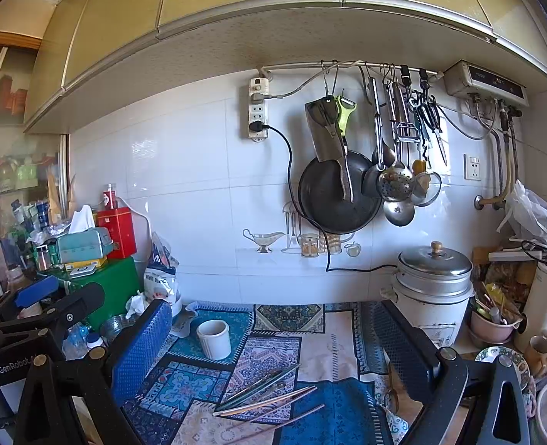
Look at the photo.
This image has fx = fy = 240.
**Give me the range from the camera to the spot at pixel (337, 349). (Unit: millimeters) Roughly is fine.**
About 611 millimeters.

**Which sits further from the lens, the spot at pixel (99, 130) or the spot at pixel (243, 393)?**
The spot at pixel (99, 130) lies farther out.

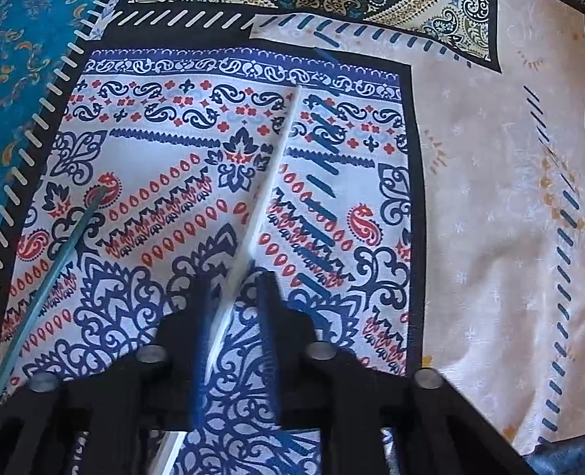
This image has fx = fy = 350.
**Give me the range from the camera to the spot at pixel (429, 181). (Unit: millimeters) Roughly is fine.**
About 149 millimeters.

**Which sits further from the lens, the spot at pixel (225, 55) or the spot at pixel (9, 278)?**
The spot at pixel (225, 55) lies farther out.

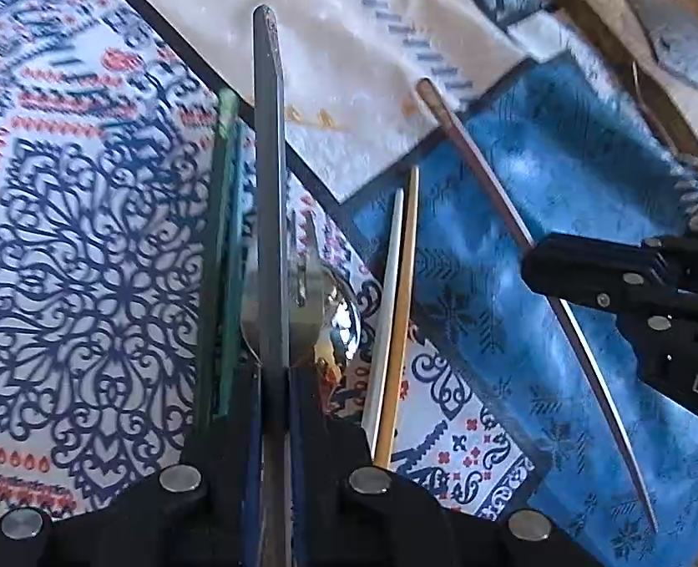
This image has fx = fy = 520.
**Give me the range from the camera to the spot at pixel (362, 221). (Unit: millimeters) Roughly is fine.**
About 196 millimeters.

**Which sits further from the lens, the spot at pixel (396, 257) or the spot at pixel (156, 453)?**
The spot at pixel (396, 257) lies farther out.

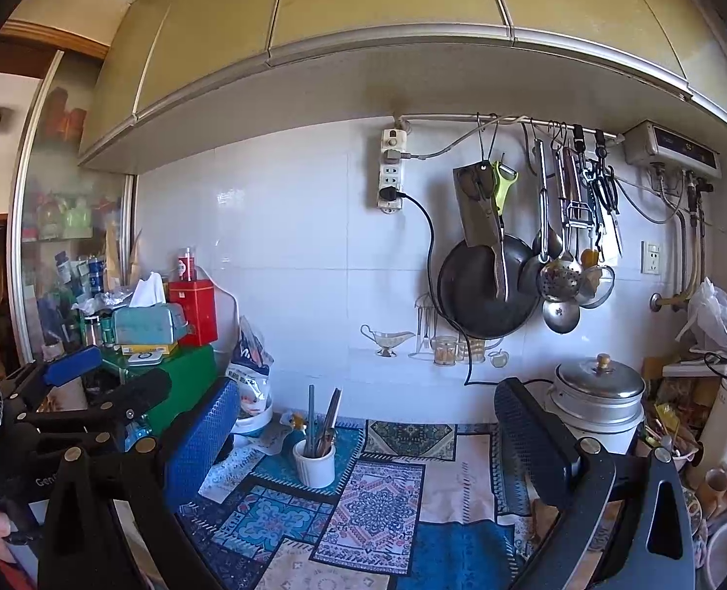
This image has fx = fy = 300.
**Give me the range from the camera to the spot at pixel (346, 477). (Unit: millimeters) Roughly is fine.**
About 617 millimeters.

**Which sits further from the lens, the spot at pixel (572, 292) or the spot at pixel (367, 127)?**
The spot at pixel (367, 127) lies farther out.

